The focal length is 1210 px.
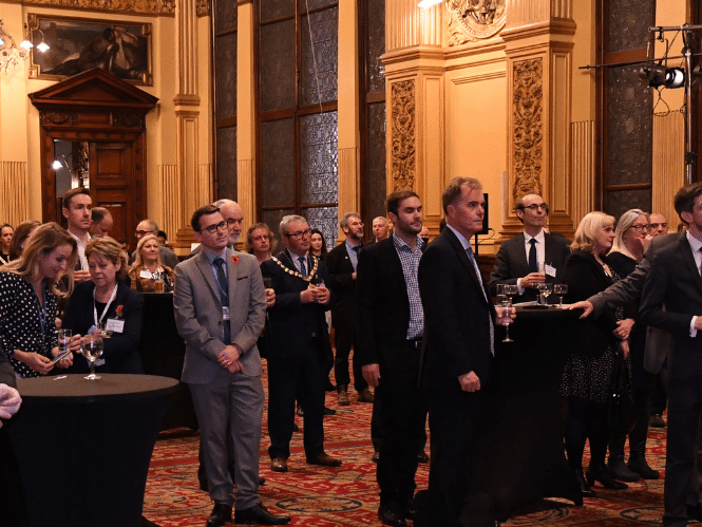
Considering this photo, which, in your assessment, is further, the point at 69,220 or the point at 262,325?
the point at 69,220

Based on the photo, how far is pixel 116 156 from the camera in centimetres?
1911

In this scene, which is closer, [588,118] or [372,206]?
[588,118]

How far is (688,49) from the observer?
10.9 meters

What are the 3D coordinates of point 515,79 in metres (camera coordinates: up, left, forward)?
(1.90, -1.71, 12.58)

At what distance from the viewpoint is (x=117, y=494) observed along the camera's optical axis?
371cm

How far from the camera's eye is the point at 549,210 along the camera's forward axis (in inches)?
487

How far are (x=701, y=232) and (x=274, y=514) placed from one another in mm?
2453

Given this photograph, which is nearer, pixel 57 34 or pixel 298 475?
pixel 298 475

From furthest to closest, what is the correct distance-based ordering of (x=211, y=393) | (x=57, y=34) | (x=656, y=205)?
(x=57, y=34) > (x=656, y=205) > (x=211, y=393)

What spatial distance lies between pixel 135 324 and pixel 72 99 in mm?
13291

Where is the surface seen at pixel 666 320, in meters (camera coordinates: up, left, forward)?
(-0.25, -1.39, 5.31)

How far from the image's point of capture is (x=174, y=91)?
19.3 metres

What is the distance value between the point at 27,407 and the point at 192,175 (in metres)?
16.1

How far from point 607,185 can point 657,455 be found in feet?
17.1

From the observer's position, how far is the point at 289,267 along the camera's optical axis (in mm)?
8307

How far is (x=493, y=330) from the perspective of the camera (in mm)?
5189

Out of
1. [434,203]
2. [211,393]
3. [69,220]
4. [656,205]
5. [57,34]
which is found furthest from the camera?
[57,34]

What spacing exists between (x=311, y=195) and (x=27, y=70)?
492 cm

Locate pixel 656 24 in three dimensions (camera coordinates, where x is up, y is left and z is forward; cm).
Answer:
(230, -294, 1173)

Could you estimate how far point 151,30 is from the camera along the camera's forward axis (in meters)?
19.3

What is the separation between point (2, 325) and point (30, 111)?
536 inches

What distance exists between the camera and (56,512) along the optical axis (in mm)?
3670
